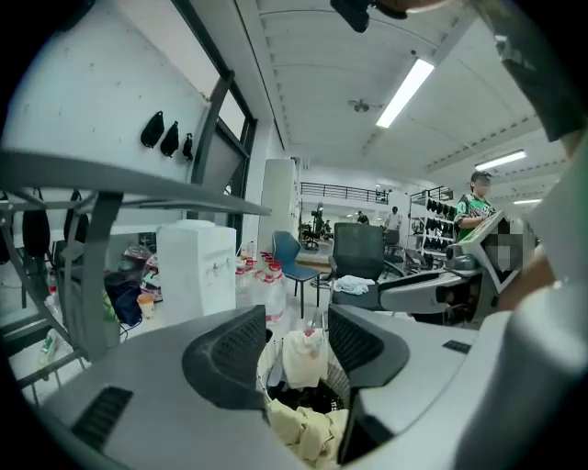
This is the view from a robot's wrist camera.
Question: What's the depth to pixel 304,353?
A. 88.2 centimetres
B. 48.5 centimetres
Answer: B

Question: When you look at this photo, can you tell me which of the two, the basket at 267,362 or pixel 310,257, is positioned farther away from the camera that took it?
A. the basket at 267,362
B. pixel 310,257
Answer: B

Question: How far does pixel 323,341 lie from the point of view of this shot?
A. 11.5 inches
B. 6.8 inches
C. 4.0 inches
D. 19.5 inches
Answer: D

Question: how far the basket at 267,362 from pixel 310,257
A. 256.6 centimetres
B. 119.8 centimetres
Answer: A

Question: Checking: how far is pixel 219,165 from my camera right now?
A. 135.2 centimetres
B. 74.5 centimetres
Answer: A

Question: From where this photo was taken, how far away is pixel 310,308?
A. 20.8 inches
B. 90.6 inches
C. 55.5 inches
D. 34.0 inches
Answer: C

